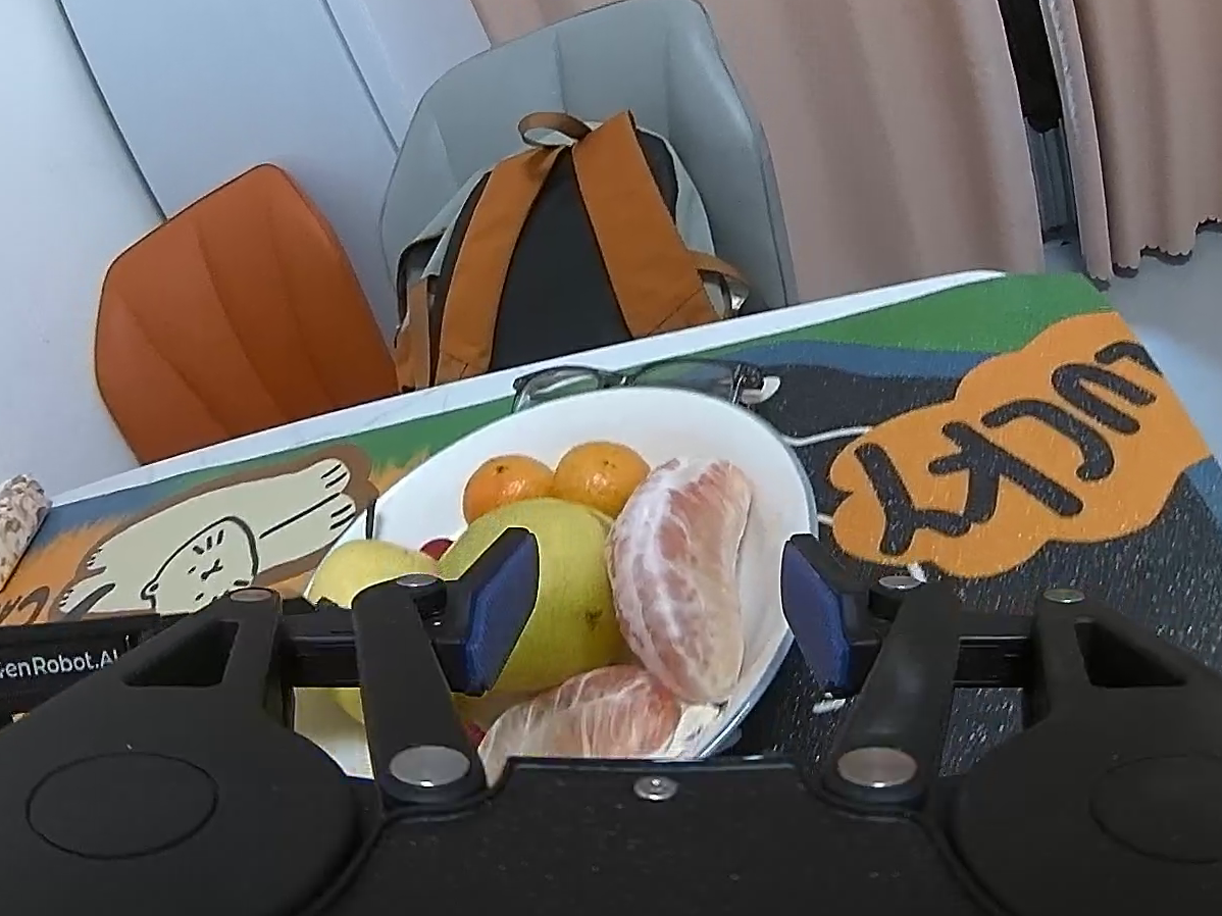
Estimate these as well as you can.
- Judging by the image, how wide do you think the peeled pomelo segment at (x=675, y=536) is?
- 1.4 inches
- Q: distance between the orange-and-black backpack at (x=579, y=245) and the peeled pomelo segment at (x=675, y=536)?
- 19.1 inches
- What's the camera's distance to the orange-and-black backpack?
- 26.3 inches
